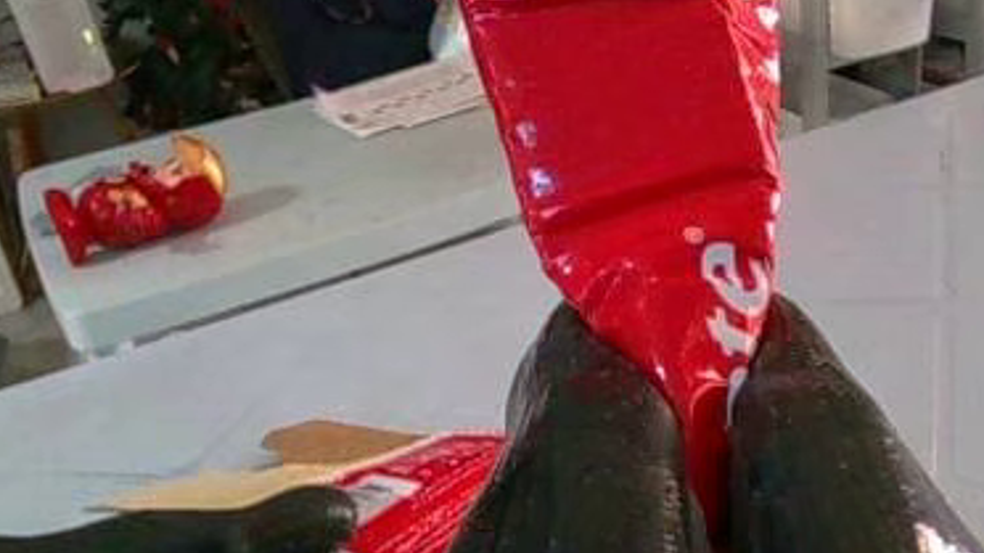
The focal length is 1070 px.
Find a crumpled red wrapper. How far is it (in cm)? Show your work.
Position in the image: (633, 149)
Edge pixels: (533, 239), (781, 184)
Size in pixels = sqrt((781 - 533)^2 + (239 - 184)^2) = 254 px
Physical size ≈ 2.1 cm
Distance = focal length * physical size / size in pixels = 1070 * 2.1 / 254 = 8.8 cm
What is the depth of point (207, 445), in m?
0.345
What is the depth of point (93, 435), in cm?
35.7
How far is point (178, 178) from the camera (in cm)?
114.5
